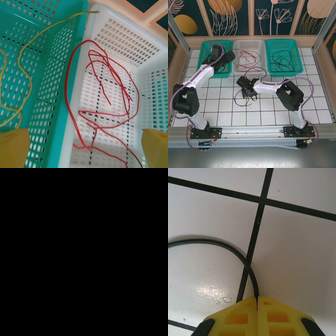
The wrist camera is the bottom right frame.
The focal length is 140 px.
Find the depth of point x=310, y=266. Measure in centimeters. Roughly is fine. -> 9 centimeters
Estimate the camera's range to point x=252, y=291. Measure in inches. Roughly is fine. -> 4 inches
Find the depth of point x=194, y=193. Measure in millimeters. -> 88 millimeters
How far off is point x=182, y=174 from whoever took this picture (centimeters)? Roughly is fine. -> 9 centimeters
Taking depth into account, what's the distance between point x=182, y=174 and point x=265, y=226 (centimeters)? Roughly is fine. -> 6 centimeters
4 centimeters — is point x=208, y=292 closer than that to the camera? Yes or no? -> No
